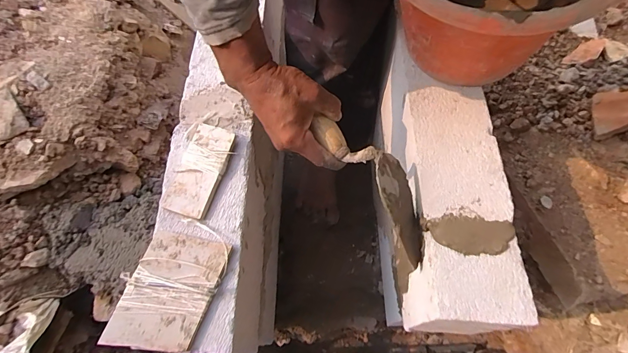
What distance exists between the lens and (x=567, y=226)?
24.13 inches

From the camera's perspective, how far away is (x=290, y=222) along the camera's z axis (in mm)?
814

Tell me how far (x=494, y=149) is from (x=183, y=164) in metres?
0.365

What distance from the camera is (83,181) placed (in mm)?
696

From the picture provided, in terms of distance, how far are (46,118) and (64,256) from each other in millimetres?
256

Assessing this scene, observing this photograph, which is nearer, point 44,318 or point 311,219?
point 44,318

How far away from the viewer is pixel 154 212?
69.5cm

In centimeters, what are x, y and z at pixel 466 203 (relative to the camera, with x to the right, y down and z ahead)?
(16.9, 3.0, 39.1)

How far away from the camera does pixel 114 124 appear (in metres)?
0.715

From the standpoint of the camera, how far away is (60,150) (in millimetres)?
646

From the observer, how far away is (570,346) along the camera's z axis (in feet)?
2.417

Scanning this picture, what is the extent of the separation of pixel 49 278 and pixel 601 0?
2.791 feet

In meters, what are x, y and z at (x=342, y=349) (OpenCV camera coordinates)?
(0.097, 0.588, 1.191)

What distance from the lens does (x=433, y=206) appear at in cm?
39.3

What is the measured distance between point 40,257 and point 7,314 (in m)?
0.096

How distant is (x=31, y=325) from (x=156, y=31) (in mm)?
687

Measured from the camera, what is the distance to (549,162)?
65.7 centimetres

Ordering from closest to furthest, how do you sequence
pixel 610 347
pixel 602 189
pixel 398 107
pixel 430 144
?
pixel 430 144, pixel 398 107, pixel 602 189, pixel 610 347

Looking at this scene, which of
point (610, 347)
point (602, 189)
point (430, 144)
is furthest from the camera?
point (610, 347)

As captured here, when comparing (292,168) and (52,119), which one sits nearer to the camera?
(52,119)

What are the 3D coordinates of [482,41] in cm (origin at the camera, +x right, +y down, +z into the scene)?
(17.1, -13.6, 35.9)

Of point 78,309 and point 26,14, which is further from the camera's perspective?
point 26,14

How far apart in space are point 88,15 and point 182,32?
0.794 ft
